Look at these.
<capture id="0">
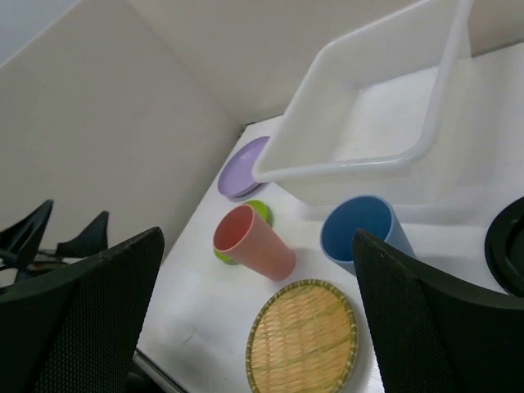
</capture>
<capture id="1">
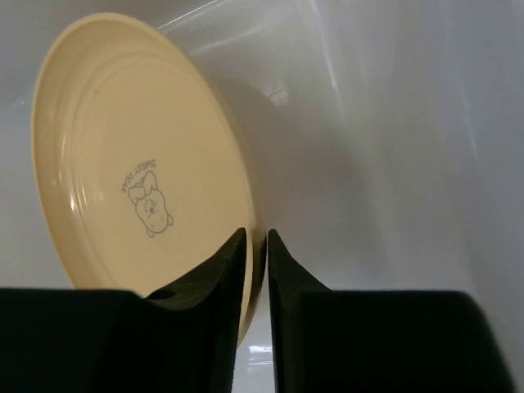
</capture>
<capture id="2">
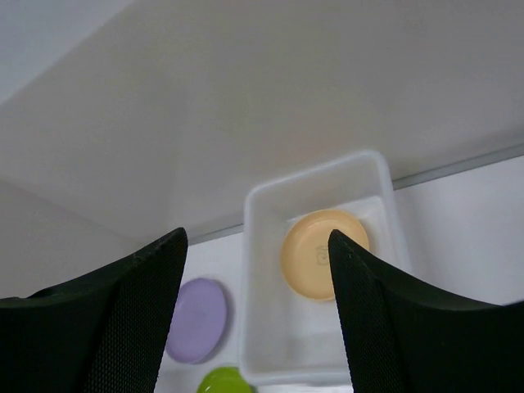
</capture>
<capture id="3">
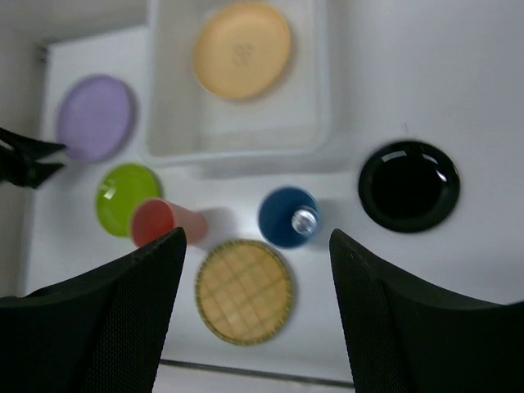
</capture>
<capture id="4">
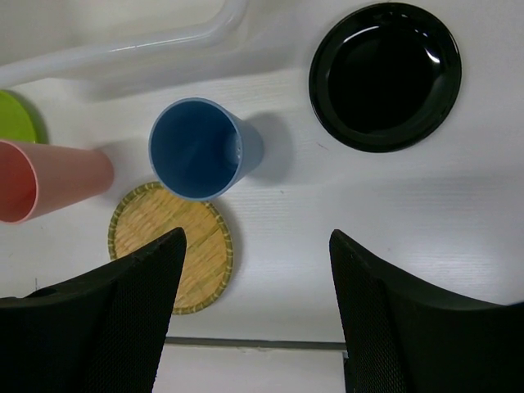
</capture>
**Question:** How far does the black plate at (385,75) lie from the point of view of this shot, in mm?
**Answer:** 339

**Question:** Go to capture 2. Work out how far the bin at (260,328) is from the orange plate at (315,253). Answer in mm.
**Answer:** 196

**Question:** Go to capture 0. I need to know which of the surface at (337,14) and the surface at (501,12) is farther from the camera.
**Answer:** surface at (337,14)

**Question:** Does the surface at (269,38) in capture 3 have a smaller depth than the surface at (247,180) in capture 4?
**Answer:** Nope.

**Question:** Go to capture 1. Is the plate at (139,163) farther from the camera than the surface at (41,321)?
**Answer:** Yep.

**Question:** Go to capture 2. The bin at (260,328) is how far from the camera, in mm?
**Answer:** 601

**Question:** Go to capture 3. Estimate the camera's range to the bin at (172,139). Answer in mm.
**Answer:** 581

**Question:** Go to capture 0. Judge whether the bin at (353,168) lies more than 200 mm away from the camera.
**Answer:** Yep.

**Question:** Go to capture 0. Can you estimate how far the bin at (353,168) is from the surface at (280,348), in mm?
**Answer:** 270

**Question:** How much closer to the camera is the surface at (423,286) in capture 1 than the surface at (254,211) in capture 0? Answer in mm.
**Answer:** 299

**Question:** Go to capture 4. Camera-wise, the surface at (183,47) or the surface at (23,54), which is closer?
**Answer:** surface at (183,47)

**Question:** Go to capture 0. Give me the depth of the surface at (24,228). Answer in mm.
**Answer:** 428

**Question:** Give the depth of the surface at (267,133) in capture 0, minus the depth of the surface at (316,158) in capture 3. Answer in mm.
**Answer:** 359

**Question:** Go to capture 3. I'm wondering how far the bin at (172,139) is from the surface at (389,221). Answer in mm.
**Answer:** 399

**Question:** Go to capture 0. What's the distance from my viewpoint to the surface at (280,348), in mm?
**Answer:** 452

